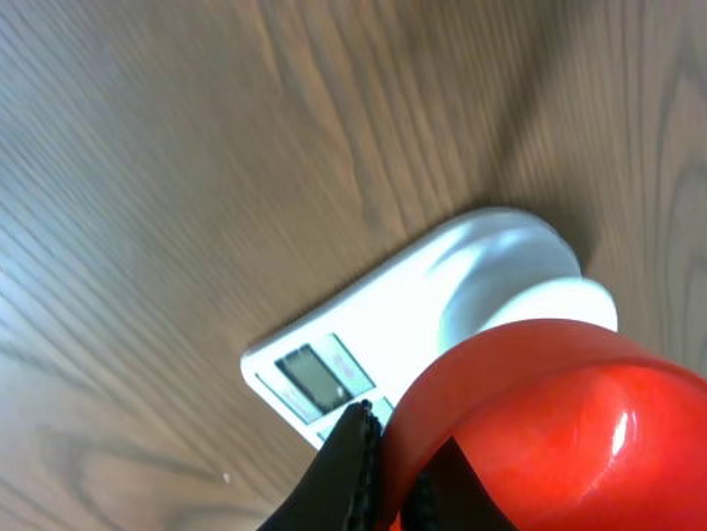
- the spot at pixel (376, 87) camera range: 0.25 metres
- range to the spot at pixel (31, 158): 0.22 metres
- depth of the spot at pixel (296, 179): 0.26 metres
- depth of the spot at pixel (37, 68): 0.21 metres
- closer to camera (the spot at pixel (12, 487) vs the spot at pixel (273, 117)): the spot at pixel (273, 117)
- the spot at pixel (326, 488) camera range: 0.06 metres
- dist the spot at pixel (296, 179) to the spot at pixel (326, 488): 0.22 metres
